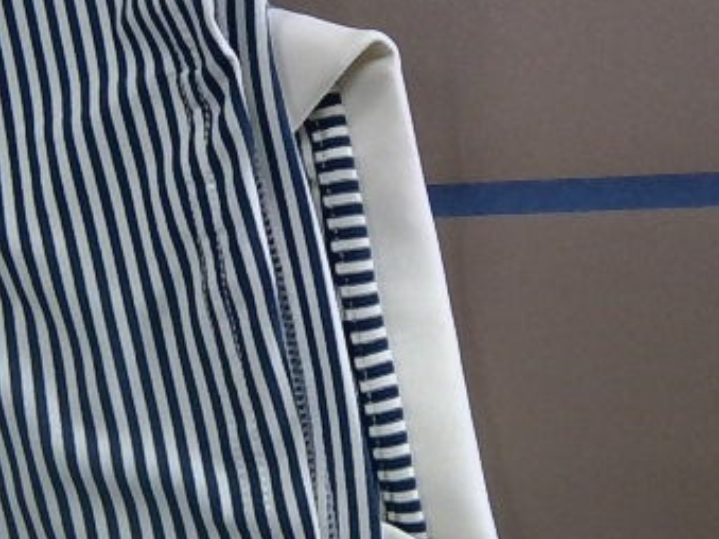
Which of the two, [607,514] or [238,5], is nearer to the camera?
[238,5]

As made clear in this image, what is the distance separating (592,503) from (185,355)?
126 mm

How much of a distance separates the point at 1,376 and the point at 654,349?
188mm

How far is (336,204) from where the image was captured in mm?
276

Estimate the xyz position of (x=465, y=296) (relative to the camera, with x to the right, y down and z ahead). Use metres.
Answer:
(0.031, 0.008, 0.289)

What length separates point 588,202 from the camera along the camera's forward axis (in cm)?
29.0

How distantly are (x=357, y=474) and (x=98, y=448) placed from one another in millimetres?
72

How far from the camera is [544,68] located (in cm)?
28.9

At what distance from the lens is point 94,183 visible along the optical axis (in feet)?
0.894

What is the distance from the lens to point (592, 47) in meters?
0.289

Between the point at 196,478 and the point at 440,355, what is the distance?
3.02 inches

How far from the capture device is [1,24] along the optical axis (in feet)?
0.904

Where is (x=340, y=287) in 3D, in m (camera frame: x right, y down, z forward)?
(-0.005, 0.005, 0.276)

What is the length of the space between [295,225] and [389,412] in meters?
0.059

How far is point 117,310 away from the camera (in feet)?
0.899

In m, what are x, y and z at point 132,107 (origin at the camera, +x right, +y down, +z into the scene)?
(-0.064, -0.045, 0.272)

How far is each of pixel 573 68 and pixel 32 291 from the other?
16.9 cm

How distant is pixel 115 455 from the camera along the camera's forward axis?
0.887ft

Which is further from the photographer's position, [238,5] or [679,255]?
[679,255]

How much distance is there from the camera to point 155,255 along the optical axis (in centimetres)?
27.2
